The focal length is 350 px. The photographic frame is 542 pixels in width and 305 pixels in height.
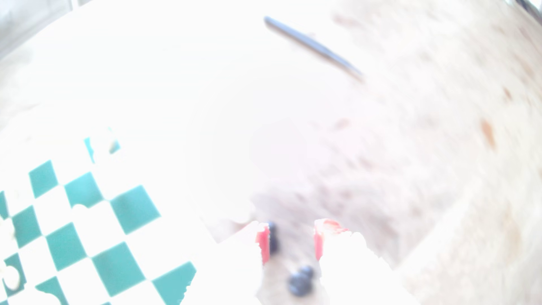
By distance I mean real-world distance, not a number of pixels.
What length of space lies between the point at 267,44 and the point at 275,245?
10.78 inches

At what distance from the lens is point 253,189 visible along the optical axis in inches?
11.20

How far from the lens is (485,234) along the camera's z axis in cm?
29.1

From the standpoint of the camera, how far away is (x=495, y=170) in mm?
352

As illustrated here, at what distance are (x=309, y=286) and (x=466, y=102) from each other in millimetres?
358

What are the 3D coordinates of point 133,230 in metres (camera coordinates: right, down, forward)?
(-0.116, 0.055, 0.240)

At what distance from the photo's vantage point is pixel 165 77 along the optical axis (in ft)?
1.176

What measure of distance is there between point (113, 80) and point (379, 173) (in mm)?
304

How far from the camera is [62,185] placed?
9.85 inches

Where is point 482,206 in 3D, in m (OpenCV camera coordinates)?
(0.212, 0.050, 0.314)

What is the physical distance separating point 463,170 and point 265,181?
221 mm

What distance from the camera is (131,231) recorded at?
0.239 metres

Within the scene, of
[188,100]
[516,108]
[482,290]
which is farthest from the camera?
[516,108]

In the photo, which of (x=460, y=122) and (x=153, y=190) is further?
(x=460, y=122)

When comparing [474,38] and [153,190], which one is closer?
[153,190]

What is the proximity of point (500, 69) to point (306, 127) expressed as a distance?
0.487m

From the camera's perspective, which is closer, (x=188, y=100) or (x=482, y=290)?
(x=482, y=290)

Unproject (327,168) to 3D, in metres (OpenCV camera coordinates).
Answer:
(0.038, 0.008, 0.312)

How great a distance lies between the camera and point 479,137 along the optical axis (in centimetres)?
38.6

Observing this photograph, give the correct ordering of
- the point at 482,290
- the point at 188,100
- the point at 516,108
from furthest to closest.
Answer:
the point at 516,108 → the point at 188,100 → the point at 482,290

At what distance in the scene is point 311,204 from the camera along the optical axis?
0.934ft

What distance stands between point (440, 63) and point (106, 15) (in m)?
0.538

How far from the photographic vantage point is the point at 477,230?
29.3 cm
